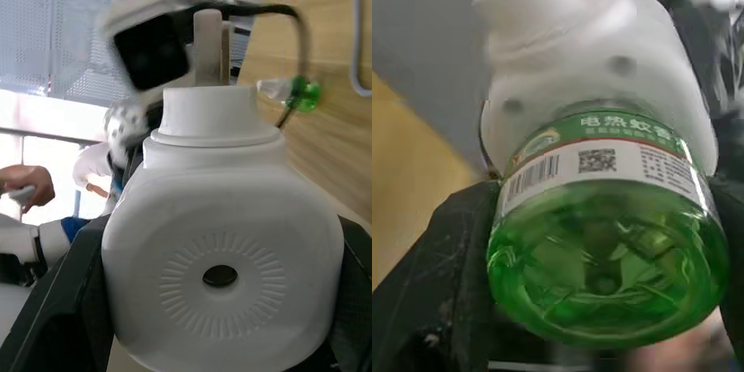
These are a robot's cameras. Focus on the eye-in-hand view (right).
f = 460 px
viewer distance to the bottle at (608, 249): 74 mm
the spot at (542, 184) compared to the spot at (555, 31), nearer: The spot at (542, 184)
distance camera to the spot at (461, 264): 67 mm
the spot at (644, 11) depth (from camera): 104 mm
